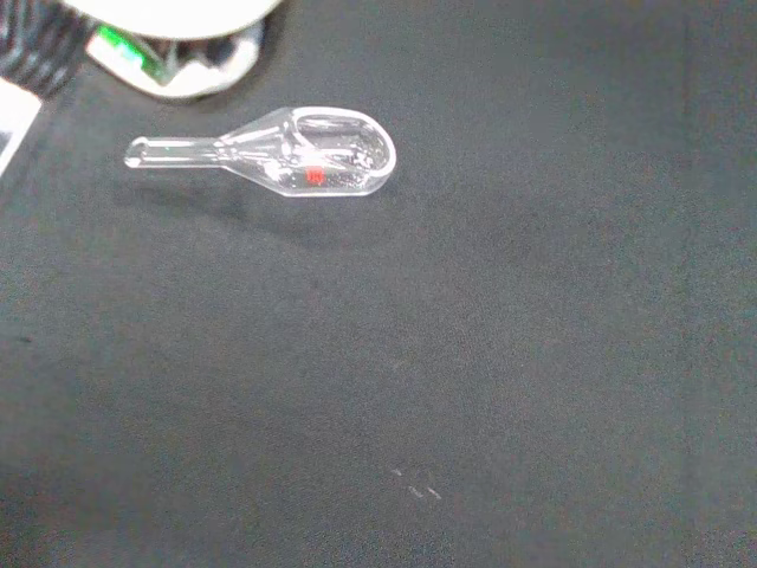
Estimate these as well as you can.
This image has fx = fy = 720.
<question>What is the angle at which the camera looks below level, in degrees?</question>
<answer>around 60°</answer>
